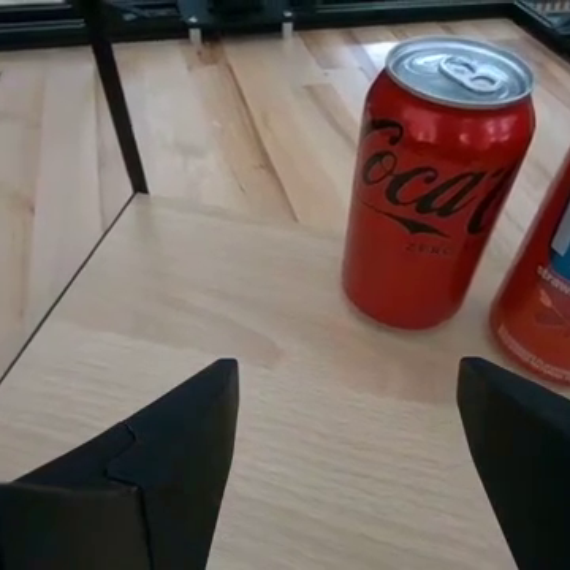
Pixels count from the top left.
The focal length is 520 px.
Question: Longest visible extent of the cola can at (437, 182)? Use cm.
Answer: 12.8 centimetres

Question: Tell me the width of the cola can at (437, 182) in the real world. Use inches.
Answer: 2.4 inches

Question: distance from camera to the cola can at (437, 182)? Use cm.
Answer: 18.9 centimetres

